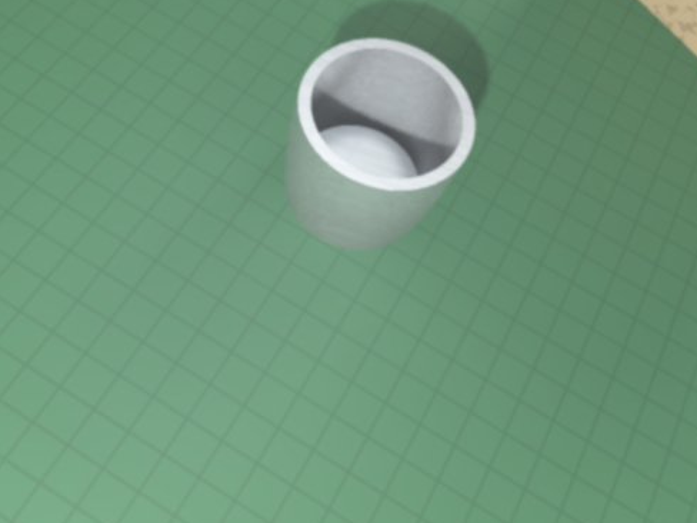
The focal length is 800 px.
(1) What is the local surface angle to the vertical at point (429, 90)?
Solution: 0°.
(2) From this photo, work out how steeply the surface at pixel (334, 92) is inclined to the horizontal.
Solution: 88°.
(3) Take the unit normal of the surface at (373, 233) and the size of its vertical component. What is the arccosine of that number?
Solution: 86°.
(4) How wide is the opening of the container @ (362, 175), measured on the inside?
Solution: 4.5 cm.
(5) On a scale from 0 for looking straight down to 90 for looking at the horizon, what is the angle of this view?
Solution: 27°.
